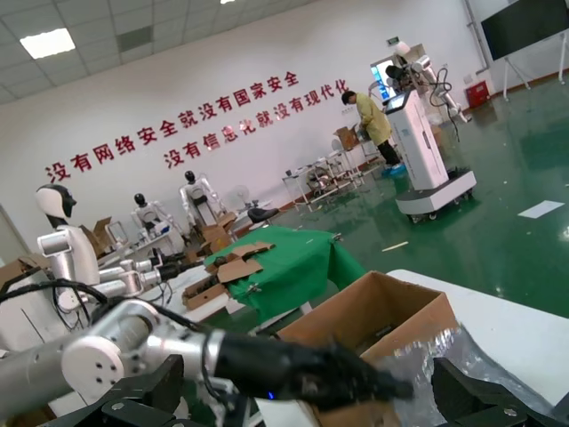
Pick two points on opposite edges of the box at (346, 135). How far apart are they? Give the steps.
Physical size ≈ 38.2 cm
Edge pixels: (341, 128), (354, 146)
Size in the image = √((354 - 341)² + (146 - 128)²) = 22 px
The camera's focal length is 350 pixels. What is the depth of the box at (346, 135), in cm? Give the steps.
Depth = focal length · physical size / size in the image = 350 · 38.2 / 22 = 607.7 cm
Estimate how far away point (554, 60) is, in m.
5.689
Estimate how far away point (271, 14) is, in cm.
606.6
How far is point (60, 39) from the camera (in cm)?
423.5
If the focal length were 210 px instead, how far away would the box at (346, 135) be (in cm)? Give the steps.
Depth = focal length · physical size / size in the image = 210 · 38.2 / 22 = 364.6 cm
